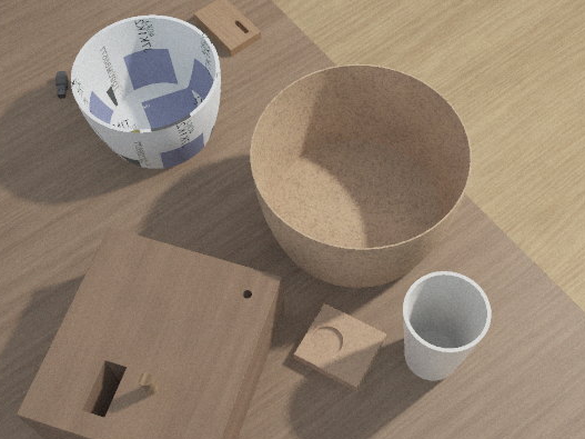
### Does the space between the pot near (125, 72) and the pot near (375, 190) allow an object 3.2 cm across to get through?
yes

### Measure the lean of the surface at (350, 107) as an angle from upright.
9 deg

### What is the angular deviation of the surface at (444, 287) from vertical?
6 deg

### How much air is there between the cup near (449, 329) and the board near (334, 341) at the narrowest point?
1.8 cm

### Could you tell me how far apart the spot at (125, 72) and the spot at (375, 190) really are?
28.1 cm

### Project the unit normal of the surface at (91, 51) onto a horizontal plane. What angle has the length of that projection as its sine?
86 deg

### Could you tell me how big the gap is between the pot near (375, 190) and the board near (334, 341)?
2.1 cm

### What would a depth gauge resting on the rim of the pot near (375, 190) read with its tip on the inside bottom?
9.6 cm

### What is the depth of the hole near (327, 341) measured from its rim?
0.3 cm

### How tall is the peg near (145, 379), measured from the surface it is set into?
2.3 cm

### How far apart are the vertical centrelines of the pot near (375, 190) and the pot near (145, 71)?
22.1 cm

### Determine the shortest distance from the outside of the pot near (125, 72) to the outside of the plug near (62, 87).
4.5 cm

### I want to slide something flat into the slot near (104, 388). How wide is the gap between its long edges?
1.9 cm

